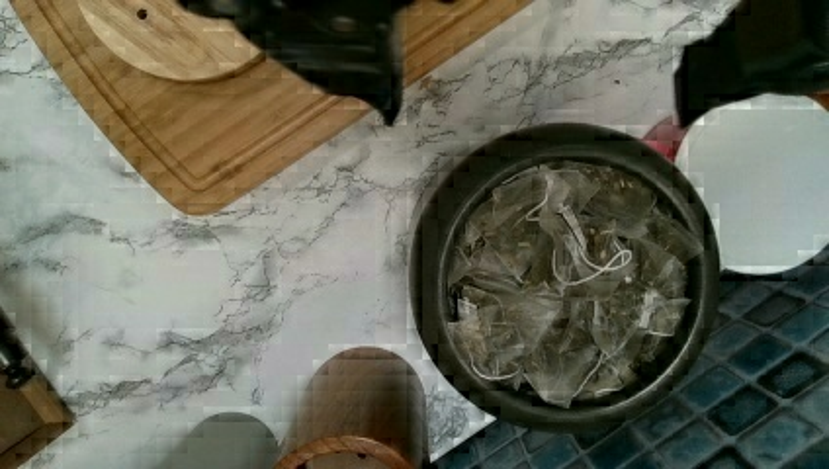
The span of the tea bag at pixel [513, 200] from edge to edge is 2 cm.
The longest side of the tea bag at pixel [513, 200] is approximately 3 cm.
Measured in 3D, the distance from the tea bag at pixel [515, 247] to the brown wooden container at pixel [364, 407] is 13 cm.
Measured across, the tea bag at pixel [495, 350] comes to 3 cm.
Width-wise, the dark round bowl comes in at 15 cm.
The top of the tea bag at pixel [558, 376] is 14 cm above the countertop.
